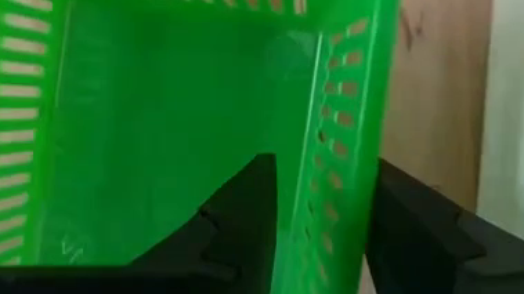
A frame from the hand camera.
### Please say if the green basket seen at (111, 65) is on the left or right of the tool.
left

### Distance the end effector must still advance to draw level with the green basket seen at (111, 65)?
5 centimetres

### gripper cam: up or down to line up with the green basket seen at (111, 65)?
up

